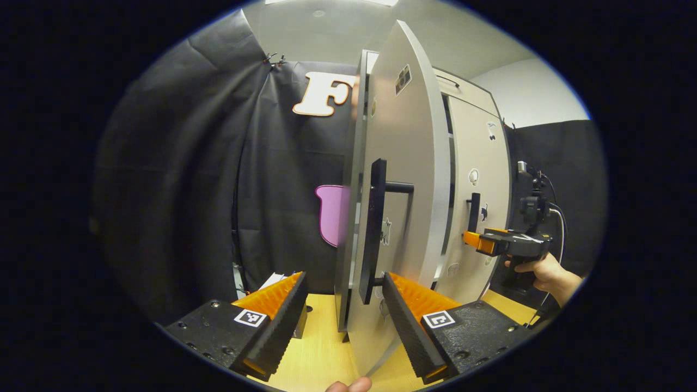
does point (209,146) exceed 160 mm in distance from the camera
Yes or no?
Yes
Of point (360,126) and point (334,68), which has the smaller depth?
Point (360,126)
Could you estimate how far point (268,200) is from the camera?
596 mm
